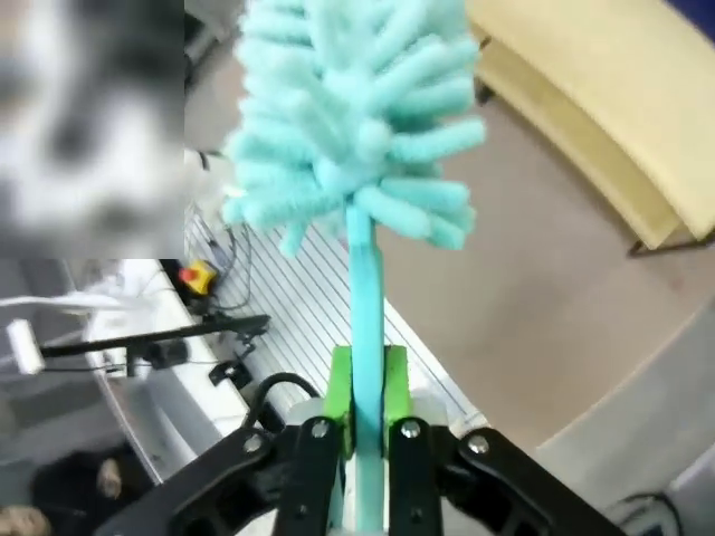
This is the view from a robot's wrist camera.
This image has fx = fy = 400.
distance point (x=108, y=463) to the shelves at (x=602, y=101) (millimeters): 1897
camera depth of the shelves at (x=602, y=101) (millimeters): 323
range to point (x=51, y=491) (millimeters): 1153
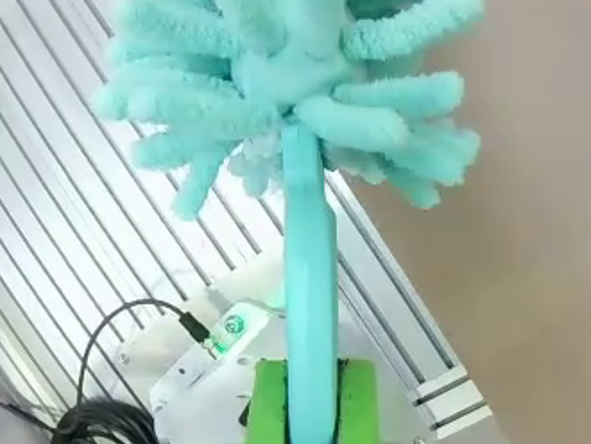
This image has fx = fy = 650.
distance point (x=280, y=416) to point (x=43, y=115) (millimeters): 549
camera depth of point (x=489, y=348) (millimeters): 393
range to point (x=280, y=416) (millimeters): 121
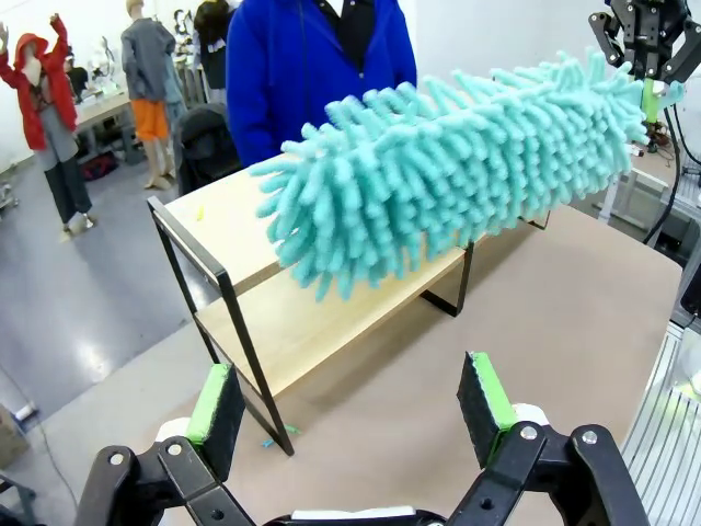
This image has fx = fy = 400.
distance the duster at (x=449, y=164) to point (x=121, y=315) (millimeters): 2281
camera depth of the duster at (x=449, y=164) (millimeters): 194
range to point (x=121, y=315) (millimeters): 2000
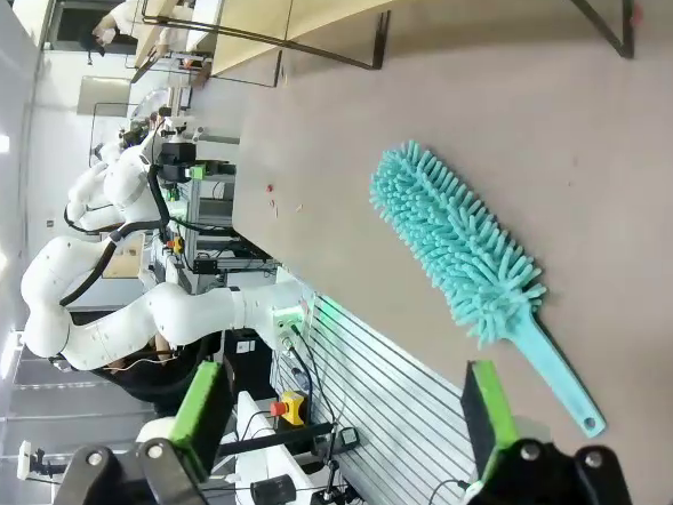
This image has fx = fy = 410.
distance the duster at (x=458, y=242) to the shelves at (x=299, y=10) (millimeters): 368
camera depth of the shelves at (x=299, y=10) (millimeters): 490
range to the duster at (x=458, y=242) (millimeters): 452
